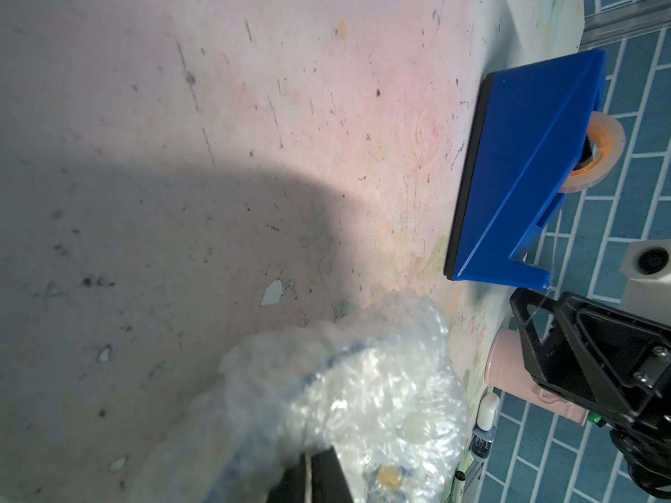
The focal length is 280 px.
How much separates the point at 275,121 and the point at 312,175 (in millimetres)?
25

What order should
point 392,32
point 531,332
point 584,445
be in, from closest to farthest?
point 392,32 → point 531,332 → point 584,445

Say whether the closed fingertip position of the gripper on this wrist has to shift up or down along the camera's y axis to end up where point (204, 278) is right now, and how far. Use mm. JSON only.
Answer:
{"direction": "up", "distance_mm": 47}

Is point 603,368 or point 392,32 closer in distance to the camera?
point 392,32

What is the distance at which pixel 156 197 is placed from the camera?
0.077 meters

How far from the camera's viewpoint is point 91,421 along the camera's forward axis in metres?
0.072

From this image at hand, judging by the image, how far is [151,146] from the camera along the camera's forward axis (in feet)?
0.243

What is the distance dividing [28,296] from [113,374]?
0.029 meters

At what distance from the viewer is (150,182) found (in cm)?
7.5

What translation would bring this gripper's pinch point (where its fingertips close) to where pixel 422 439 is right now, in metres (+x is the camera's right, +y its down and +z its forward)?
(0.042, 0.013, 0.017)

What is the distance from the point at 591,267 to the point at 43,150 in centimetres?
69.8

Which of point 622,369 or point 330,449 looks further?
point 622,369

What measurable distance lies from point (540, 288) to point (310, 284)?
0.602 ft

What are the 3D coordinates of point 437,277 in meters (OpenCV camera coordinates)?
(0.082, 0.021, 0.240)

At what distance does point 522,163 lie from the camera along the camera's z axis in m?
0.215

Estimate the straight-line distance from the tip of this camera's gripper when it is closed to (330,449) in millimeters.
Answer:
14

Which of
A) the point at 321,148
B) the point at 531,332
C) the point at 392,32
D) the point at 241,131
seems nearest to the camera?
the point at 241,131

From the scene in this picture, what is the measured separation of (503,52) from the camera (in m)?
0.257

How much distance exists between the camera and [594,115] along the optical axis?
8.31 inches

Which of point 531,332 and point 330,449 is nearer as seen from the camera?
point 330,449

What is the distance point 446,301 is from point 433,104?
15.5cm

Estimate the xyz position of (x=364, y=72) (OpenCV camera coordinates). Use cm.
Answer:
(1.2, -7.5, 13.2)

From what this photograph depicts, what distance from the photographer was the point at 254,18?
0.090 meters

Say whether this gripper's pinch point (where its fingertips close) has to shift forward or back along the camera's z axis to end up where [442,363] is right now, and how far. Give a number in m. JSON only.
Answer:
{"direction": "forward", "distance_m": 0.028}

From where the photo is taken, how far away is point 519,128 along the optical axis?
0.218 meters

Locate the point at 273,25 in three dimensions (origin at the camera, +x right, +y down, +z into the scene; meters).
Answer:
(-0.021, -0.070, 0.095)

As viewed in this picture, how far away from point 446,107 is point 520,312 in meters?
0.159
